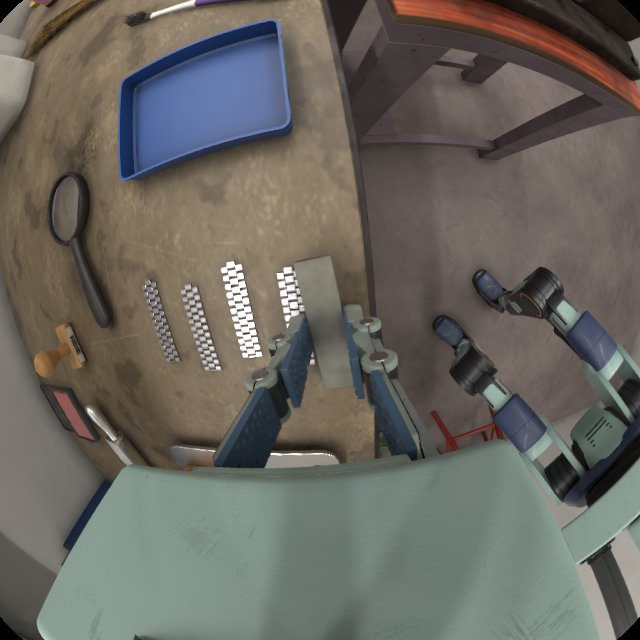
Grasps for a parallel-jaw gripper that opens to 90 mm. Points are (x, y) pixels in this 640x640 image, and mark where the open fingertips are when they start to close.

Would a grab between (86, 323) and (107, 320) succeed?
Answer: No

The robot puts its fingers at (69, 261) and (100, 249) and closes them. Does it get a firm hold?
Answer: Yes

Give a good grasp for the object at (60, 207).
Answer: [[68, 253], [88, 244]]

